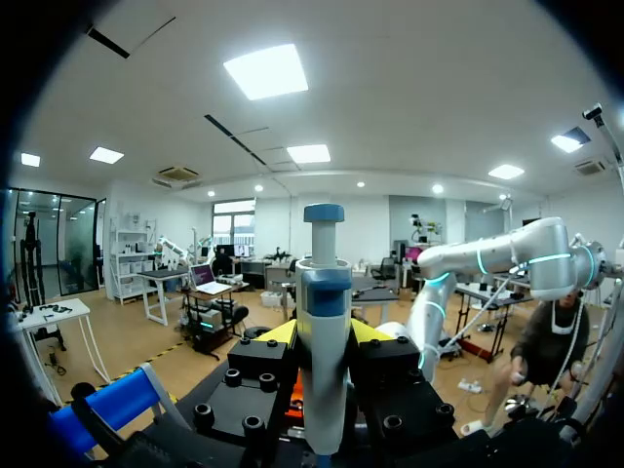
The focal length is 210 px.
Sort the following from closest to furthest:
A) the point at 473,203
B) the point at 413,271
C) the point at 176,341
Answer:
the point at 176,341 → the point at 413,271 → the point at 473,203

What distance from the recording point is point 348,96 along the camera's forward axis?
5.316 ft

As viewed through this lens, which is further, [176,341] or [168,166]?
[168,166]

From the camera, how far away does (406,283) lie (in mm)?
4642

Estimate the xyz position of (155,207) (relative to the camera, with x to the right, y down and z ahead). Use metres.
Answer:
(-3.976, -0.889, 3.685)

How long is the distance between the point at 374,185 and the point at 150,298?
559.2 centimetres

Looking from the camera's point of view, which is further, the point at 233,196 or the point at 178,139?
the point at 233,196

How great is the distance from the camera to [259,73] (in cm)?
116.9

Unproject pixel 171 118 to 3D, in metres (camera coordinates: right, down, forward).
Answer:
(-1.699, -1.415, 1.522)

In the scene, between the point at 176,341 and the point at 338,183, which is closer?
the point at 176,341

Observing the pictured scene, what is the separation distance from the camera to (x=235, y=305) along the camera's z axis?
2.644m

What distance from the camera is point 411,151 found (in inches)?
108.15

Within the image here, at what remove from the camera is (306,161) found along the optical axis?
3303 millimetres

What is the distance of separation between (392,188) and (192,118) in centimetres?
433.2

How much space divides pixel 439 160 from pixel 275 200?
4.140 metres

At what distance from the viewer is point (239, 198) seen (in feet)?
17.836

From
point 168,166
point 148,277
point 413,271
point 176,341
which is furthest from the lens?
point 413,271

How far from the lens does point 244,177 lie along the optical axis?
12.741 feet

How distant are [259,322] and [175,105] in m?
3.089

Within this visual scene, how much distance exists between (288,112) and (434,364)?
7.804 feet

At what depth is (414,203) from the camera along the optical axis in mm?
5168

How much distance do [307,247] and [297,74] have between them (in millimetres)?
4375

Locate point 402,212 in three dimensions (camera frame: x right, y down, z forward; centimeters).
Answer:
(212.1, -86.6, 521.1)
